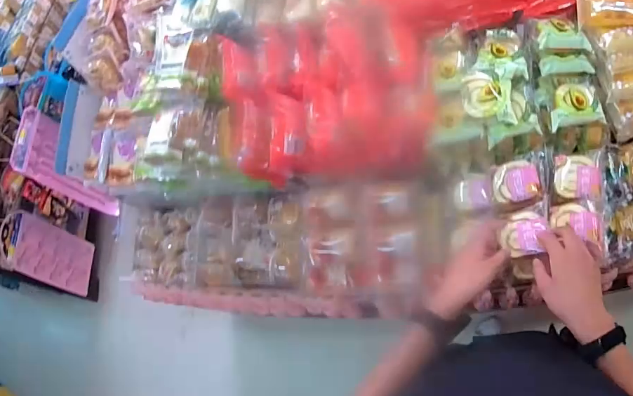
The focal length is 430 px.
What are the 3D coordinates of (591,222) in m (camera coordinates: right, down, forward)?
(0.408, 0.054, 0.559)

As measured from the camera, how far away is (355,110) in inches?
28.07

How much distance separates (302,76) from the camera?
74.2 cm

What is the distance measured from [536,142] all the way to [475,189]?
14.0 centimetres

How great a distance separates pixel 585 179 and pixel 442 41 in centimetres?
33.4

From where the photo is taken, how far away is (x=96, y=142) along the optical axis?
3.272 feet

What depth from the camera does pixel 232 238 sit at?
1.013m

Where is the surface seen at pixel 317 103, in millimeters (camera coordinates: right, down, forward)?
(1, -162, 732)

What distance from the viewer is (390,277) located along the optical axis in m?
0.817

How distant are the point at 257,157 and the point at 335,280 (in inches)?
11.27

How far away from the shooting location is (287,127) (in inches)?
29.01

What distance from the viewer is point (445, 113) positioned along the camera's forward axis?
2.128 feet

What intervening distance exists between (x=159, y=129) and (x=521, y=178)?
663 millimetres

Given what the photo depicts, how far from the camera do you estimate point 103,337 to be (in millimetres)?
2385

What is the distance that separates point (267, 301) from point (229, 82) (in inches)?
17.70

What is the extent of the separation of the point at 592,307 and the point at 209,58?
0.754m

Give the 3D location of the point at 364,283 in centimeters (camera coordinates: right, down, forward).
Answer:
(8.8, 17.0, 84.1)

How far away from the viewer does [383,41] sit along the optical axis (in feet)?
2.243
